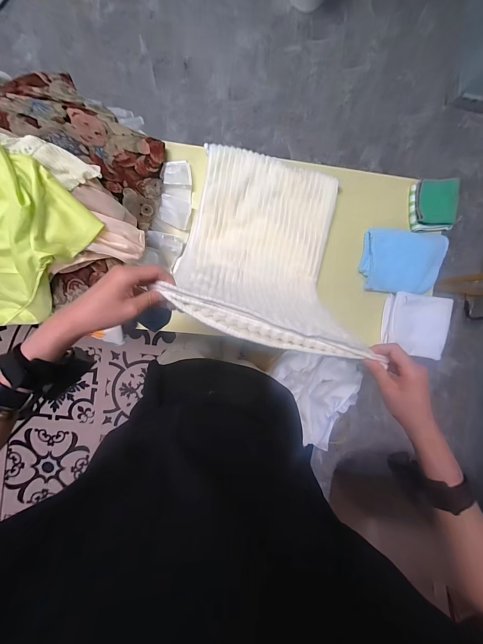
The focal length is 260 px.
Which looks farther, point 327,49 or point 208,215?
point 327,49

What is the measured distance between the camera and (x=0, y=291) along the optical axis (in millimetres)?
531

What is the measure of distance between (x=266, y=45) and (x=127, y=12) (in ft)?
2.440

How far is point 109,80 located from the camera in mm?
1346

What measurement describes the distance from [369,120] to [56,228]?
1.809 metres

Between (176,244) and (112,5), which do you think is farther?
(112,5)

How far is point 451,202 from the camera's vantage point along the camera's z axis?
2.374 ft

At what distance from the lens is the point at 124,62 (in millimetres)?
1371

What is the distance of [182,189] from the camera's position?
27.11 inches

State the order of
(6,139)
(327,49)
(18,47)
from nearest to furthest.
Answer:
(6,139) → (18,47) → (327,49)

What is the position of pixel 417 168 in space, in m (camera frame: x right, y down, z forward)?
(1.036, -0.904, 1.543)

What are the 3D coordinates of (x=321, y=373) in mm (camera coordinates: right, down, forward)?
(326, 210, 1069)

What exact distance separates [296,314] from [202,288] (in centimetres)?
20.6

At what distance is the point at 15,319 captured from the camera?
585 millimetres

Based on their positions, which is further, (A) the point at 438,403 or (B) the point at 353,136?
(A) the point at 438,403

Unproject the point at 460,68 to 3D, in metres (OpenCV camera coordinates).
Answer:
(1.287, -1.491, 1.545)

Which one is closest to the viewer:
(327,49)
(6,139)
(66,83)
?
(6,139)

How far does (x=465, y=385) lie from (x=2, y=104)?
2319 mm

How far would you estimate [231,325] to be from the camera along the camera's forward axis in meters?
0.386

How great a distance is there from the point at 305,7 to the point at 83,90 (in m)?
1.313

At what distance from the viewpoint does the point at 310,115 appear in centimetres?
152.9

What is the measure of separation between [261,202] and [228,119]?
1098 millimetres

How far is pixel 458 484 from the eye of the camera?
34.3 centimetres
